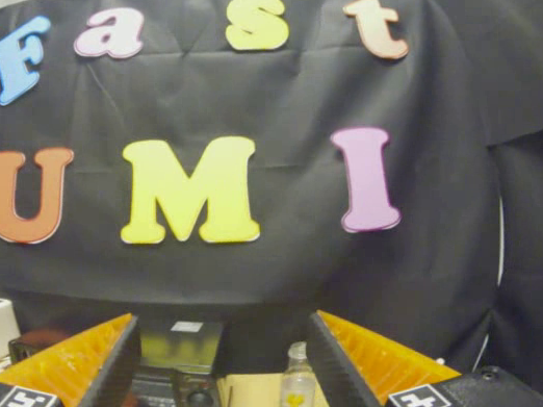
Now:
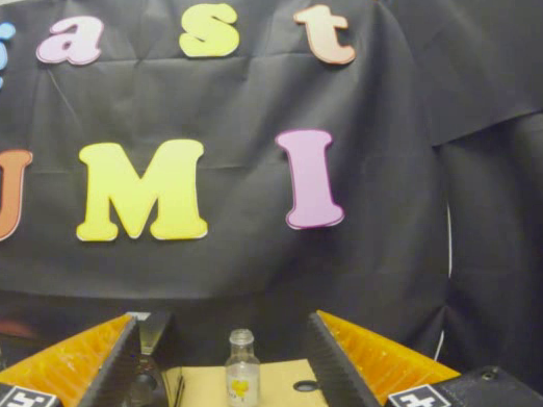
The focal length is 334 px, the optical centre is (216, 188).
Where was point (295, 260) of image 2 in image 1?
[350, 265]
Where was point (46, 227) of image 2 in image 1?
[88, 228]
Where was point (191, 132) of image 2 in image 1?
[242, 129]
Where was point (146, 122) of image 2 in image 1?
[193, 118]
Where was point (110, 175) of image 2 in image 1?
[156, 174]
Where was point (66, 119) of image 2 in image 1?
[108, 115]
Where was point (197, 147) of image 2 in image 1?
[248, 145]
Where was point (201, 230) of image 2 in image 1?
[252, 233]
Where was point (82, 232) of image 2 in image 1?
[127, 234]
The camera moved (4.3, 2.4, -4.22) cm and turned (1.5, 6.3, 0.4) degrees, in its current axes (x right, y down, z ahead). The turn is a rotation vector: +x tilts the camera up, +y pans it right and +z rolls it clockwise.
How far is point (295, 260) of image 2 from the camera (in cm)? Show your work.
In image 1: (350, 265)
Lens distortion: too large to triangulate
Estimated depth ≈ 86.6 cm
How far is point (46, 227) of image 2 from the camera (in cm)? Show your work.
In image 1: (88, 228)
Lens distortion: too large to triangulate
Estimated depth ≈ 84.0 cm
